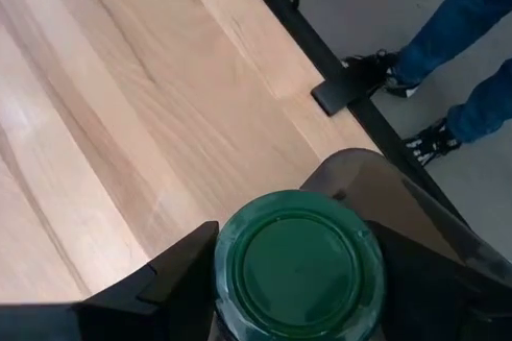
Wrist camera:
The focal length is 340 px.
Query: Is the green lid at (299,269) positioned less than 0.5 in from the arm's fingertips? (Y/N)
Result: N
